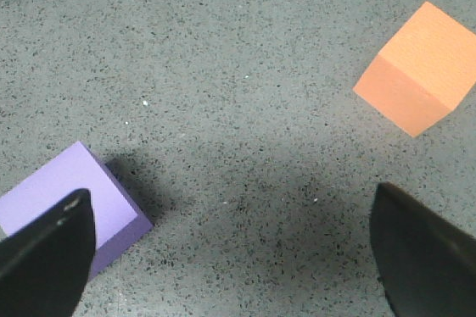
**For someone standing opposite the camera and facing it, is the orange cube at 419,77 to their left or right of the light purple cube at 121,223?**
Left.

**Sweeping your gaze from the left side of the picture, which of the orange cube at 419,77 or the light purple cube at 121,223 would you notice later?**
The orange cube.

